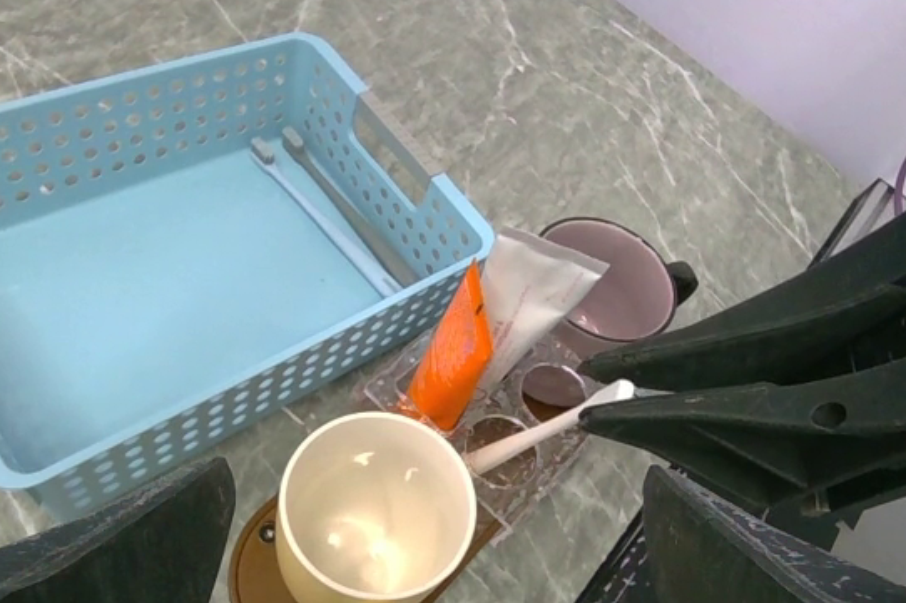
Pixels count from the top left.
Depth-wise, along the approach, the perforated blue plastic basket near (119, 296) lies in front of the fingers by 244 mm.
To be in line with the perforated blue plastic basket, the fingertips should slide 209 mm left.
